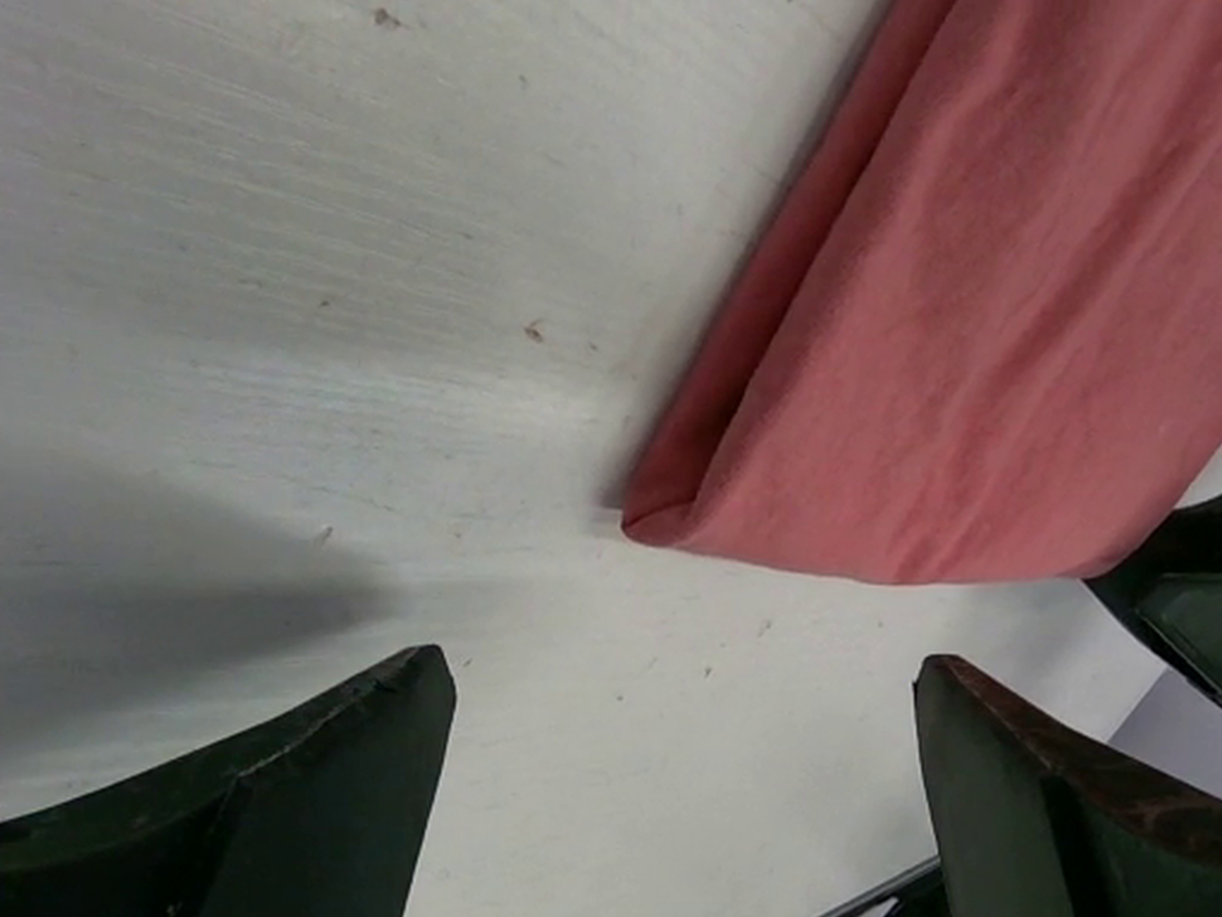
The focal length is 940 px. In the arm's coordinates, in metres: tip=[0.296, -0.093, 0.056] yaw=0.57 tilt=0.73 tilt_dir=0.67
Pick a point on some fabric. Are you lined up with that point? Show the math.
Fabric: at (1189, 175)
Spot straight below the gripper: (533, 537)
Offset right in the picture ≈ 0.172 m
Offset up in the picture ≈ 0.023 m
Picture right, in the arm's axes = (cos(yaw), sin(yaw)) = (cos(0.57), sin(0.57)) = (0.842, 0.540)
Picture up, in the arm's axes = (-sin(yaw), cos(yaw)) = (-0.540, 0.842)
Move = offset right × picture right + offset up × picture up = 0.172 × (0.842, 0.540) + 0.023 × (-0.540, 0.842) = (0.132, 0.112) m
Target = tip + move = (0.296, -0.093) + (0.132, 0.112) = (0.428, 0.019) m
Length of the move = √(0.132² + 0.112²) = 0.173 m
Lined up (within 0.02 m)? 0.173 ≥ 0.02, so no
